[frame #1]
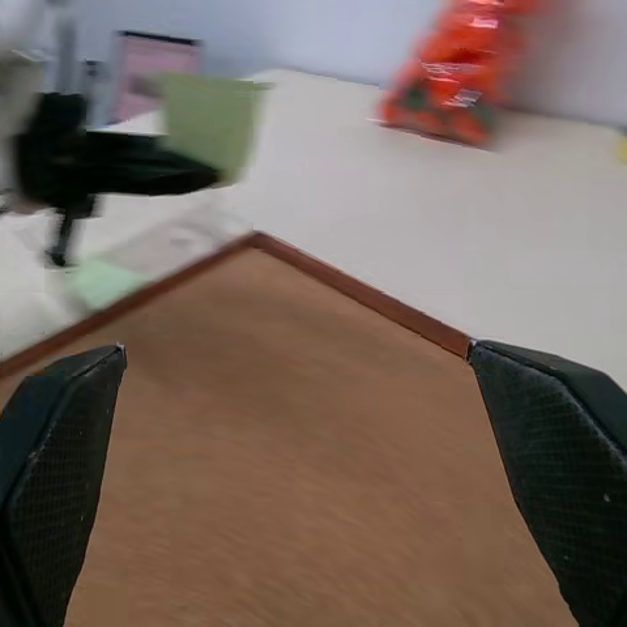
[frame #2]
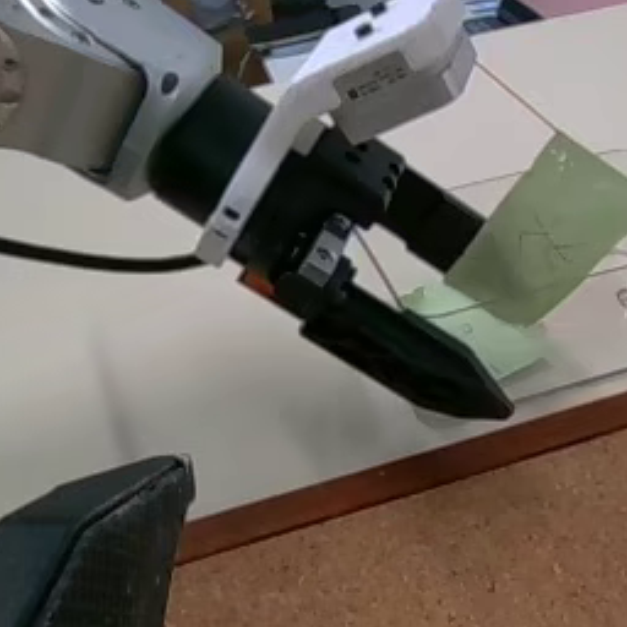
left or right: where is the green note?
right
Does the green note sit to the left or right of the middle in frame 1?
left
